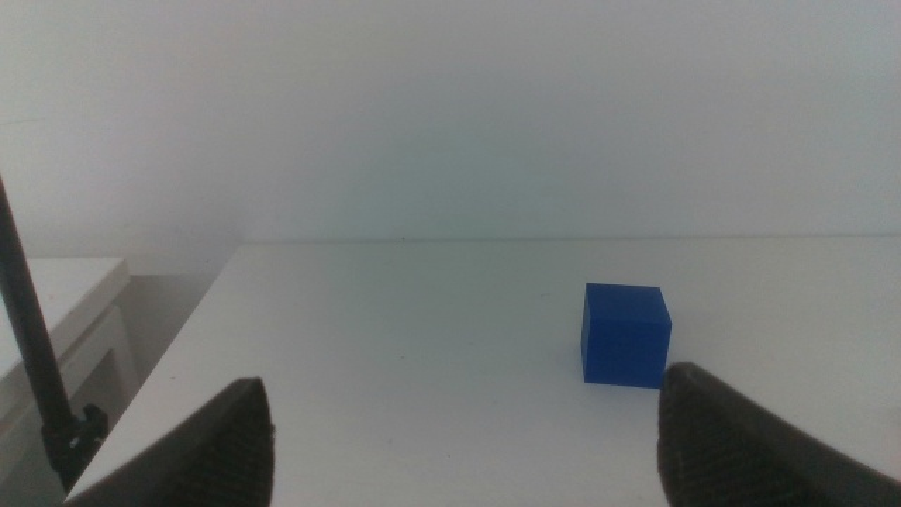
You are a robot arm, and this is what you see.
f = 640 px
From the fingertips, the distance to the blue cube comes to 307 mm.
